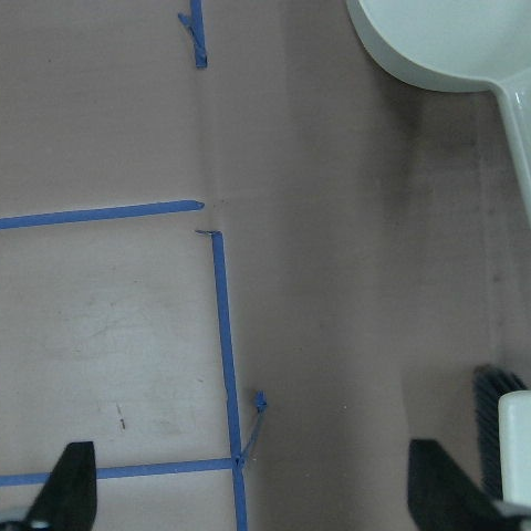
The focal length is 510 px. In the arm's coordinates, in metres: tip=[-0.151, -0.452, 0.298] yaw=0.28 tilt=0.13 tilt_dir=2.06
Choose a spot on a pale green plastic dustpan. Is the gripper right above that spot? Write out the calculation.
Pale green plastic dustpan: at (499, 47)
Where the gripper would land: (242, 336)
Error right in the image ≈ 0.230 m
Error up in the image ≈ 0.251 m
Image right, in the arm's axes = (cos(yaw), sin(yaw)) = (cos(0.28), sin(0.28)) = (0.961, 0.276)
Image up, in the arm's axes = (-sin(yaw), cos(yaw)) = (-0.276, 0.961)
Move = error right × image right + error up × image up = 0.230 × (0.961, 0.276) + 0.251 × (-0.276, 0.961) = (0.152, 0.305) m
Target = tip + move = (-0.151, -0.452) + (0.152, 0.305) = (0.001, -0.147) m
Distance to move = √(0.152² + 0.305²) = 0.341 m
Lined up (within 0.02 m)? 0.341 ≥ 0.02, so no
